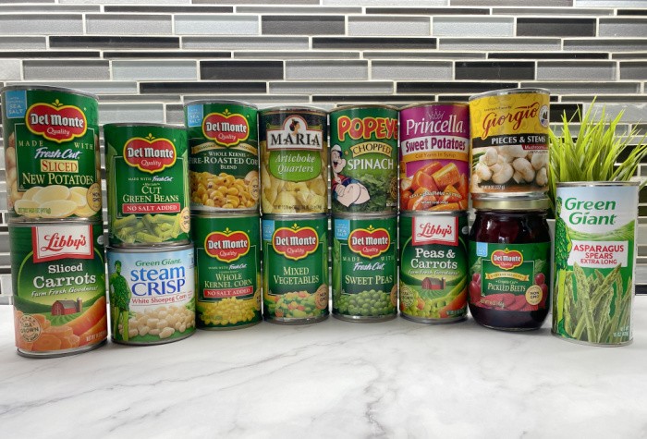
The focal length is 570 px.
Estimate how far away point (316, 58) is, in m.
0.704
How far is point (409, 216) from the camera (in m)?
0.587
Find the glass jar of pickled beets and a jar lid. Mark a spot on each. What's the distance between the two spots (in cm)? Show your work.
Glass jar of pickled beets: pixel (509, 262), depth ≈ 54.1 cm
Jar lid: pixel (510, 201), depth ≈ 53.5 cm
Gap in the image plane ≈ 5.7 cm
Depth gap = 54.1 − 53.5 = 0.6 cm
Total distance = √(gap in the image plane² + depth gap²) = √(5.7² + 0.6²) = 5.7 cm
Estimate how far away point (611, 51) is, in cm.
70.8
